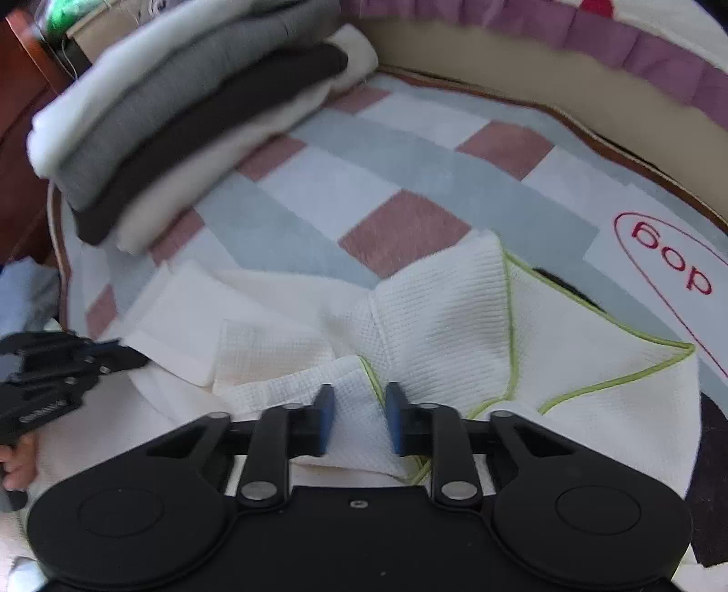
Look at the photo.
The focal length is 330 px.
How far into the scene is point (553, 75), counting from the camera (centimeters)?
I'd say 22.2 cm.
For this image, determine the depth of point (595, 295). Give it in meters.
It's 0.173 m away.
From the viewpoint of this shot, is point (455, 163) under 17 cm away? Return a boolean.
False
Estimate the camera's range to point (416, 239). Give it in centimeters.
That's 22.7 cm.
